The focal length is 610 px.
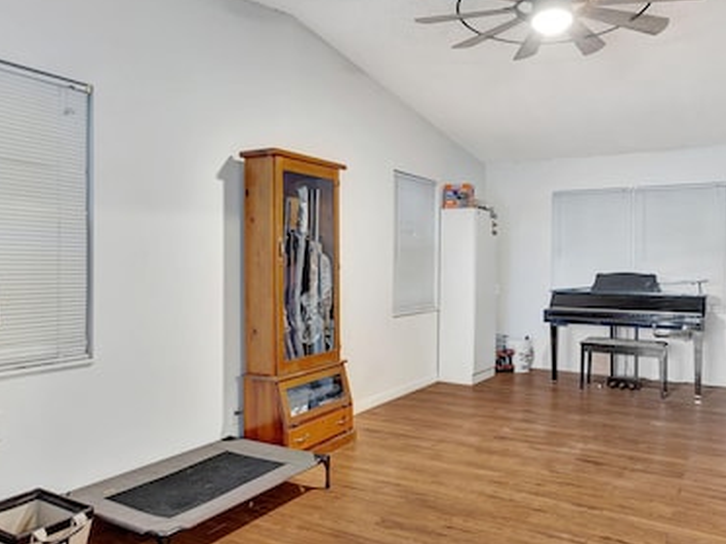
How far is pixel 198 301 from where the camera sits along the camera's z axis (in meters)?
3.69

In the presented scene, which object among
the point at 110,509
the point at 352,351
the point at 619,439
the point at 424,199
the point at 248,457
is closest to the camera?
the point at 110,509

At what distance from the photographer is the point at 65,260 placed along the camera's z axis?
3050mm

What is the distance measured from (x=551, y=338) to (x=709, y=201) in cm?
206

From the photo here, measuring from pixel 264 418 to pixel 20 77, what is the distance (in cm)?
221

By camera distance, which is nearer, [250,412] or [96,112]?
[96,112]

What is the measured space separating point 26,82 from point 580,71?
356 centimetres

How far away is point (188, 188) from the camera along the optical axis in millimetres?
3599

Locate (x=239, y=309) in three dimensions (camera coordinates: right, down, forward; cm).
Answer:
(-76, 23, 394)

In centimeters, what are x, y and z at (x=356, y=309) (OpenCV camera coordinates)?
(-4, 29, 492)

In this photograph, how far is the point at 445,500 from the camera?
317 cm

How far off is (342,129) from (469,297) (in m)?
2.16

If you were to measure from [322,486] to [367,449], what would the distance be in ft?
2.21

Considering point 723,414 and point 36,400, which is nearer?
point 36,400

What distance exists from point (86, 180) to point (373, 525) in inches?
85.0

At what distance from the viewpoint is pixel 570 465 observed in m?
3.62

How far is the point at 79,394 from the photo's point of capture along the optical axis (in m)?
3.10

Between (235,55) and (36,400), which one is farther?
(235,55)

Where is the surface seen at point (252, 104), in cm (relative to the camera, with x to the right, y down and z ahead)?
(-69, -107, 399)

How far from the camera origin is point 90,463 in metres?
3.16

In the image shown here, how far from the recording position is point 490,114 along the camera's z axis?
5478 mm

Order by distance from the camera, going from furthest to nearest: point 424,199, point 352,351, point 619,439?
point 424,199, point 352,351, point 619,439

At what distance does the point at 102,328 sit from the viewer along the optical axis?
10.5ft
